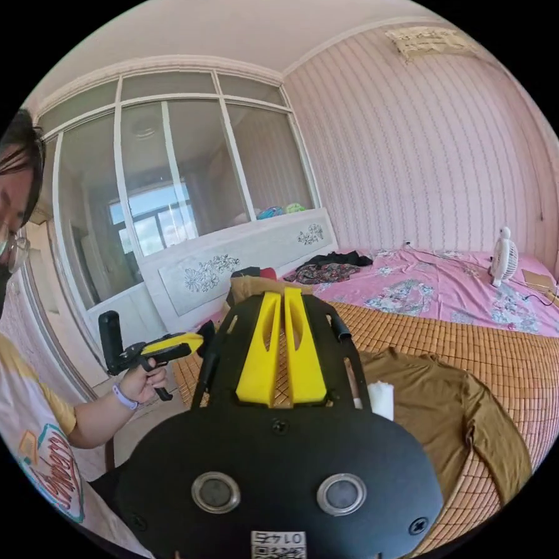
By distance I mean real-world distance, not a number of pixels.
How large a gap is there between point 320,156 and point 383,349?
1863mm

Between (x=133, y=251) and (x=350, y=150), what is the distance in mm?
1934

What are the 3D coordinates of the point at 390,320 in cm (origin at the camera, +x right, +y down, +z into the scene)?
(43.2, 15.7, 59.2)

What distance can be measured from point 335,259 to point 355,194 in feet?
2.437

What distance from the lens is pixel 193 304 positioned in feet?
3.291

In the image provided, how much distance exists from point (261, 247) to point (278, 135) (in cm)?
144.1

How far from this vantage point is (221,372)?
63 mm

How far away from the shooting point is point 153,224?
0.993 m

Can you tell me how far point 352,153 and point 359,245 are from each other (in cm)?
92.7

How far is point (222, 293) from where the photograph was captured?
111.2 centimetres

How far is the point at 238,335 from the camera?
0.080 m

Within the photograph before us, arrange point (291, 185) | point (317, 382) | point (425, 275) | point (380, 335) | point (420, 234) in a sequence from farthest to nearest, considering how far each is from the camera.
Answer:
point (291, 185), point (420, 234), point (425, 275), point (380, 335), point (317, 382)

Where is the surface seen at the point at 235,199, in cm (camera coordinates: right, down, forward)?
(-35.4, -64.8, 131.9)

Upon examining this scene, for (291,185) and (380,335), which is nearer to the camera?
(380,335)

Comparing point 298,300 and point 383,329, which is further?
point 383,329

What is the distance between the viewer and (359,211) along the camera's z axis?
155.3 centimetres

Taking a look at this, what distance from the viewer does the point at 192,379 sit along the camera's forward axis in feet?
1.811

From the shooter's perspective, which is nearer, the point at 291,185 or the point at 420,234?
the point at 420,234

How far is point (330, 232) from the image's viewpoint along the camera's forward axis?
1.805 m

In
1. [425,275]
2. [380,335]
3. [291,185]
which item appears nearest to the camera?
[380,335]

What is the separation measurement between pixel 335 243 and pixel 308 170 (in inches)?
33.63

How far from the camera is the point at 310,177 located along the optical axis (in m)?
1.715

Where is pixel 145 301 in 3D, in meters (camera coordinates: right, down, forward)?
(-0.849, 0.129, 0.926)
